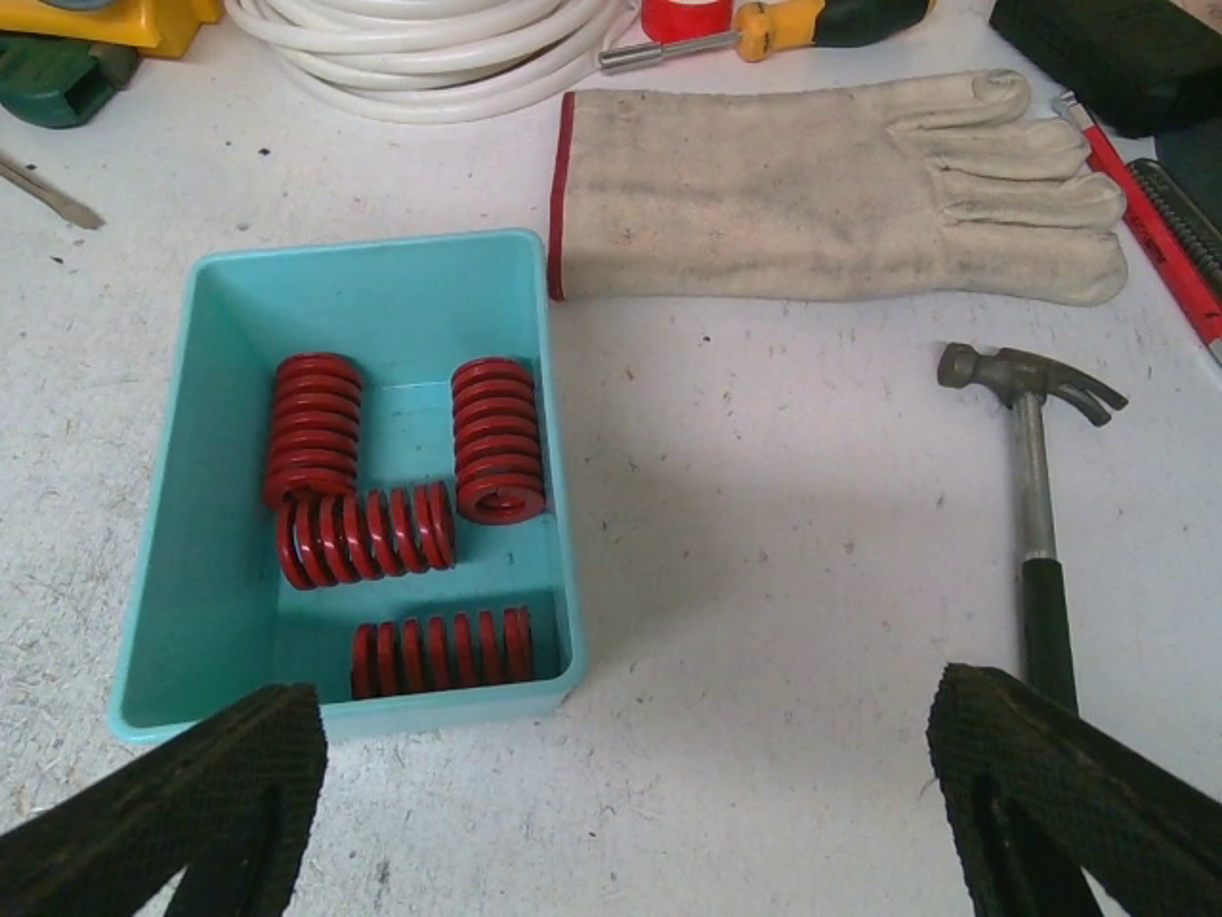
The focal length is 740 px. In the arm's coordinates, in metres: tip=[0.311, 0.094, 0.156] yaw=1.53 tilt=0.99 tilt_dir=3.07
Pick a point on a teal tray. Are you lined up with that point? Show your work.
Teal tray: at (210, 459)
Going straight down, the gripper lands at: (595, 808)
Error right in the image ≈ -0.114 m
Error up in the image ≈ 0.086 m
Image right, in the arm's axes = (cos(yaw), sin(yaw)) = (cos(1.53), sin(1.53)) = (0.041, 0.999)
Image up, in the arm's axes = (-sin(yaw), cos(yaw)) = (-0.999, 0.041)
Move = error right × image right + error up × image up = -0.114 × (0.041, 0.999) + 0.086 × (-0.999, 0.041) = (-0.091, -0.110) m
New position = tip + move = (0.311, 0.094) + (-0.091, -0.110) = (0.220, -0.016) m
Distance to move = √((-0.091)² + (-0.110)²) = 0.143 m
Lined up (within 0.02 m)? 0.143 ≥ 0.02, so no
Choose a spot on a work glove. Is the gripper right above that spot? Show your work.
Work glove: at (841, 193)
Going straight down, the gripper lands at: (595, 808)
Error right in the image ≈ 0.101 m
Error up in the image ≈ 0.233 m
Image right, in the arm's axes = (cos(yaw), sin(yaw)) = (cos(1.53), sin(1.53)) = (0.041, 0.999)
Image up, in the arm's axes = (-sin(yaw), cos(yaw)) = (-0.999, 0.041)
Move = error right × image right + error up × image up = 0.101 × (0.041, 0.999) + 0.233 × (-0.999, 0.041) = (-0.229, 0.110) m
New position = tip + move = (0.311, 0.094) + (-0.229, 0.110) = (0.082, 0.204) m
Distance to move = √((-0.229)² + 0.110²) = 0.254 m
Lined up (within 0.02 m)? 0.254 ≥ 0.02, so no
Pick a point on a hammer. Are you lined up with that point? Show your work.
Hammer: at (1032, 497)
Going straight down, the gripper lands at: (595, 808)
Error right in the image ≈ 0.154 m
Error up in the image ≈ 0.100 m
Image right, in the arm's axes = (cos(yaw), sin(yaw)) = (cos(1.53), sin(1.53)) = (0.041, 0.999)
Image up, in the arm's axes = (-sin(yaw), cos(yaw)) = (-0.999, 0.041)
Move = error right × image right + error up × image up = 0.154 × (0.041, 0.999) + 0.100 × (-0.999, 0.041) = (-0.094, 0.158) m
New position = tip + move = (0.311, 0.094) + (-0.094, 0.158) = (0.217, 0.252) m
Distance to move = √((-0.094)² + 0.158²) = 0.184 m
Lined up (within 0.02 m)? 0.184 ≥ 0.02, so no
